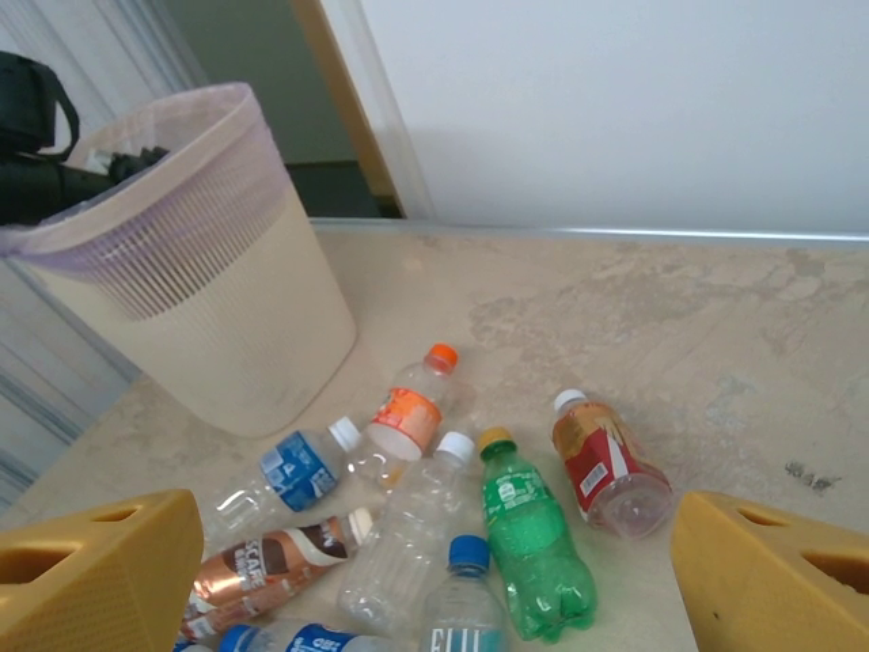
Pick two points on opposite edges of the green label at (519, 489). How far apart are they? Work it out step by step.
Real size ≈ 4.7 cm
Endpoints: (483, 505), (542, 480)
Apparent size = sqrt((542 - 483)^2 + (505 - 480)^2) = 64 px
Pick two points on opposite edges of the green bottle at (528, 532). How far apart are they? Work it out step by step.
Real size ≈ 5.7 cm
Endpoints: (489, 545), (566, 521)
Apparent size = sqrt((566 - 489)^2 + (545 - 521)^2) = 81 px
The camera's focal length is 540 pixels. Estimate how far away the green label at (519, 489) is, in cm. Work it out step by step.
Depth = focal length * real size / apparent size = 540 * 4.7 / 64 = 39.7 cm
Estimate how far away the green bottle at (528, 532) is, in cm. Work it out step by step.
Depth = focal length * real size / apparent size = 540 * 5.7 / 81 = 38.0 cm
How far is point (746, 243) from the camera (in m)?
0.578
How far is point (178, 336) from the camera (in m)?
0.476
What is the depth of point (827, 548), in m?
0.070
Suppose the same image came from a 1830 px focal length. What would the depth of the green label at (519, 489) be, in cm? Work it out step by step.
Depth = focal length * real size / apparent size = 1830 * 4.7 / 64 = 134.4 cm
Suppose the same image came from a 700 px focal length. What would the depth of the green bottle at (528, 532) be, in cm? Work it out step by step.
Depth = focal length * real size / apparent size = 700 * 5.7 / 81 = 49.3 cm
